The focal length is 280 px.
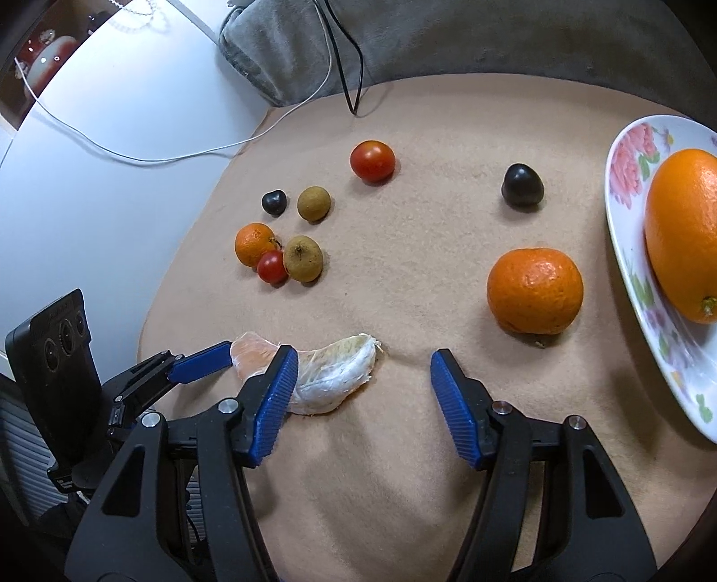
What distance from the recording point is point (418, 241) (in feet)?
0.502

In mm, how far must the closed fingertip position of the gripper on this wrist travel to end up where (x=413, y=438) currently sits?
45

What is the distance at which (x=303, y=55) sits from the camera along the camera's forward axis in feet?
0.864

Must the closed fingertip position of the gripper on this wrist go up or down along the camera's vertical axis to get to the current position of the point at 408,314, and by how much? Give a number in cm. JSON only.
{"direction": "up", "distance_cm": 2.1}

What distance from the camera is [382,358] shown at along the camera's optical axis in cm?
13.3

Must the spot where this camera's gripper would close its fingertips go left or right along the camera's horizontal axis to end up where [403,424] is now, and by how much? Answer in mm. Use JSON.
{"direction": "right", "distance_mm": 18}

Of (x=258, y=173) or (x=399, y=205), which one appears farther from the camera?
(x=258, y=173)

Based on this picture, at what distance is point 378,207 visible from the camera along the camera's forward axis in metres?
0.180

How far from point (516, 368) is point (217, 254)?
28.9cm

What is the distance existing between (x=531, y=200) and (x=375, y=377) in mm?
121

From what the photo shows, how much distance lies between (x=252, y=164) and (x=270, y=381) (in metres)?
0.337

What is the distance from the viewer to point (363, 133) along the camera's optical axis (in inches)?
9.00

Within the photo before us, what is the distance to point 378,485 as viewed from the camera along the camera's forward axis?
10.3cm

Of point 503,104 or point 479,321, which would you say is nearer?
point 479,321

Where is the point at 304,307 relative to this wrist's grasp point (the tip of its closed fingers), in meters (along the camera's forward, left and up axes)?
(0.046, 0.037, 0.021)

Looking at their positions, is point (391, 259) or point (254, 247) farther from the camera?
point (254, 247)

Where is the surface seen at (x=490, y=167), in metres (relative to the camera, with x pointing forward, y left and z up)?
(0.147, -0.080, 0.072)

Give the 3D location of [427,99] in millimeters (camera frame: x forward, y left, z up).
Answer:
(205, -61, 167)

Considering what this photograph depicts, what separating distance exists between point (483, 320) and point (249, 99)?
478 millimetres

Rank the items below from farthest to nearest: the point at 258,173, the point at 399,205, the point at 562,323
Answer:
the point at 258,173
the point at 399,205
the point at 562,323

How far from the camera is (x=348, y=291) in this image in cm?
16.3

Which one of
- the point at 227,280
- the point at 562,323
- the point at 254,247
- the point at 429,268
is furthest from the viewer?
the point at 227,280

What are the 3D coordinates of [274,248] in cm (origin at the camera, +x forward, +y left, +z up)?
(21.2, 6.9, 2.8)

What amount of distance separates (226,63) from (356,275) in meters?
0.437

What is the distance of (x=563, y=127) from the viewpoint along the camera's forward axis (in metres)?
0.127

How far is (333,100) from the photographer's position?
0.997 feet

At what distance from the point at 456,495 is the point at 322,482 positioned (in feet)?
0.226
